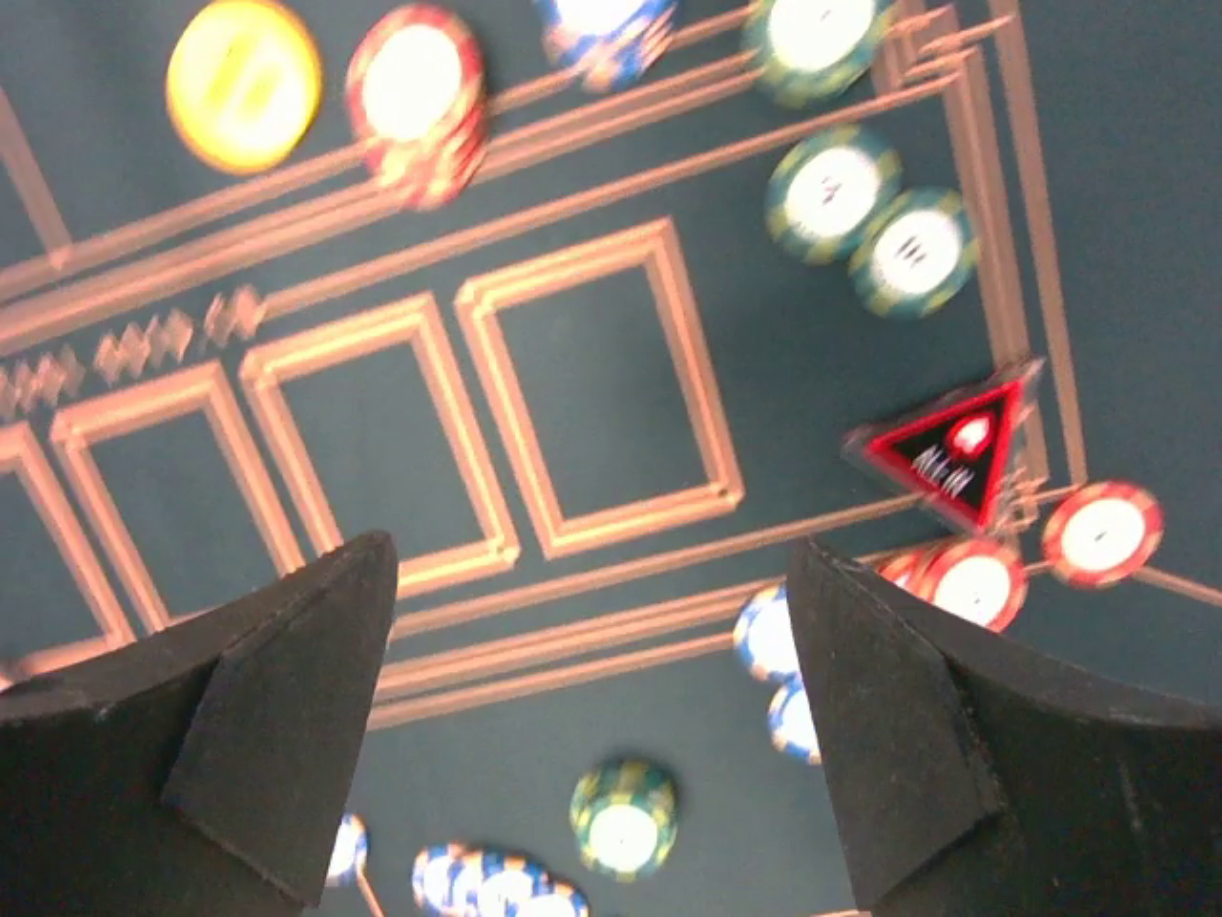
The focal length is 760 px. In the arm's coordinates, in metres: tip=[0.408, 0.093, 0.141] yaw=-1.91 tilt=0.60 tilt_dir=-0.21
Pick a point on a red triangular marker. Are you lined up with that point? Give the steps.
Red triangular marker: at (948, 453)
Going straight down, the gripper lands at: (630, 404)
Gap right in the picture: about 0.115 m
Gap up in the picture: about -0.013 m
Picture right, in the arm's axes = (cos(yaw), sin(yaw)) = (cos(-1.91), sin(-1.91)) = (-0.333, -0.943)
Picture up, in the arm's axes = (-sin(yaw), cos(yaw)) = (0.943, -0.333)
Move = gap right * picture right + gap up * picture up = 0.115 * (-0.333, -0.943) + (-0.013) * (0.943, -0.333) = (-0.051, -0.104) m
New position = tip + move = (0.408, 0.093) + (-0.051, -0.104) = (0.357, -0.011) m
Length of the move = sqrt((-0.051)^2 + (-0.104)^2) = 0.116 m
Lined up (within 0.02 m)? 0.116 >= 0.02, so no
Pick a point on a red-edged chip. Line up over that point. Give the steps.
Red-edged chip: at (1100, 535)
Going straight down, the gripper lands at: (630, 404)
Gap right in the picture: about 0.177 m
Gap up in the picture: about -0.045 m
Picture right, in the arm's axes = (cos(yaw), sin(yaw)) = (cos(-1.91), sin(-1.91)) = (-0.333, -0.943)
Picture up, in the arm's axes = (-sin(yaw), cos(yaw)) = (0.943, -0.333)
Move = gap right * picture right + gap up * picture up = 0.177 * (-0.333, -0.943) + (-0.045) * (0.943, -0.333) = (-0.101, -0.152) m
New position = tip + move = (0.408, 0.093) + (-0.101, -0.152) = (0.307, -0.059) m
Length of the move = sqrt((-0.101)^2 + (-0.152)^2) = 0.182 m
Lined up before moving (within 0.02 m)? 0.182 >= 0.02, so no
